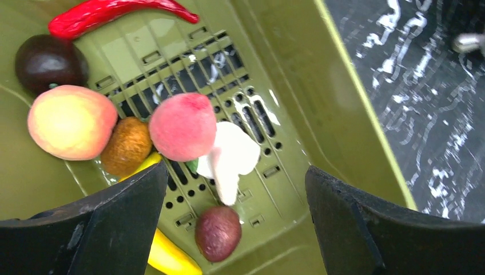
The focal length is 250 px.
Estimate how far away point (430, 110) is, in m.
0.352
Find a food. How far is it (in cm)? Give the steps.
Pixel: (71, 121)
Edge pixels: (56, 157), (84, 87)
Apparent size = √((84 - 56)² + (157 - 87)²) = 75 px
True size ≈ 6.9 cm
Depth = focal length × true size / apparent size = 250 × 6.9 / 75 = 23.0 cm
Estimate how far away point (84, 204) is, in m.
0.088
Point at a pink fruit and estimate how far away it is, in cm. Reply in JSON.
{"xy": [183, 126], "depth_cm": 23.4}
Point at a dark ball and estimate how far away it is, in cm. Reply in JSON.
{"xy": [50, 62], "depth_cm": 23.5}
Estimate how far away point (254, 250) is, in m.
0.313
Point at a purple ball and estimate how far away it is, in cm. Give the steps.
Pixel: (218, 232)
Edge pixels: (195, 234), (241, 234)
Apparent size = 241 - 195 = 46 px
True size ≈ 5.1 cm
Depth = focal length × true size / apparent size = 250 × 5.1 / 46 = 27.7 cm
